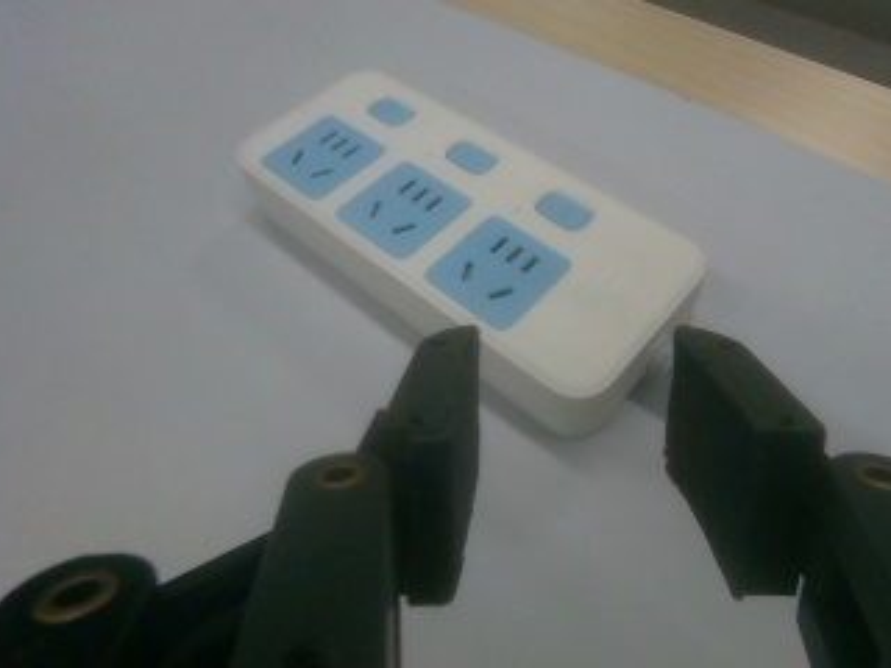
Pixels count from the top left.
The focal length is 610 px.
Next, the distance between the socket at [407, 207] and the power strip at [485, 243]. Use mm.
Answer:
about 32 mm
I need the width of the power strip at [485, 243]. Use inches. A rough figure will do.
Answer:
about 3 in
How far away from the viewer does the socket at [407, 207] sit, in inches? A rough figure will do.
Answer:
about 8 in
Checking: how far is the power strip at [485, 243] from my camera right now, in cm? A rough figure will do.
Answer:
about 20 cm
